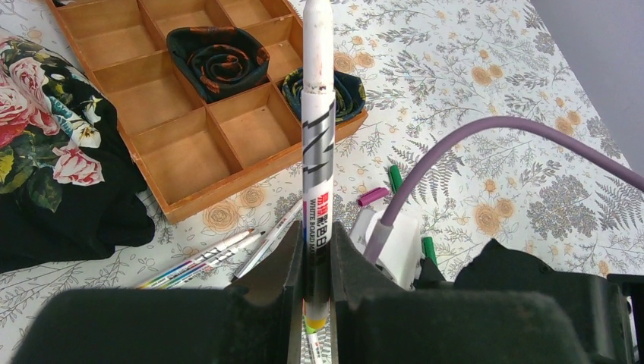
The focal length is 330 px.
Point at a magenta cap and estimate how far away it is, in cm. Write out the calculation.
Pixel: (377, 193)
Edge pixels: (357, 203), (387, 188)
Size in the image = √((387 - 357)² + (203 - 188)²) = 34 px
Actual size ≈ 4.5 cm
Distance = focal length × actual size / size in the image = 330 × 4.5 / 34 = 43.7 cm
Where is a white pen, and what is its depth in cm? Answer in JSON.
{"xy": [184, 278], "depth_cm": 32.9}
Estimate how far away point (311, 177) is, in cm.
10.2
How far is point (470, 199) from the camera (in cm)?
47.4
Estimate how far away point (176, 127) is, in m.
0.356
